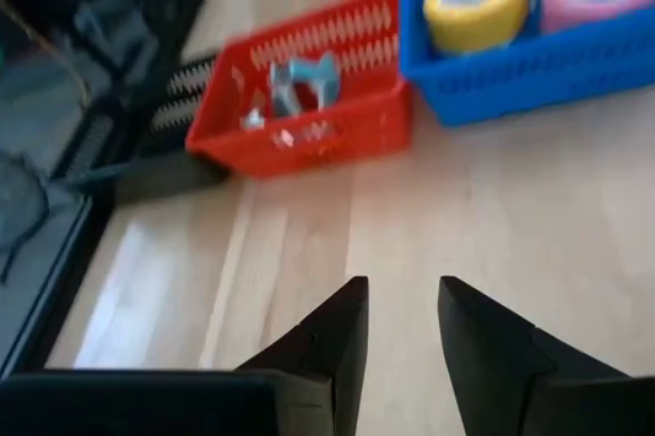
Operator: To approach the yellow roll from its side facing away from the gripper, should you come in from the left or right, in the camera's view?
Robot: Right.
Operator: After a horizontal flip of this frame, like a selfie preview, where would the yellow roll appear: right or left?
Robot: Left.
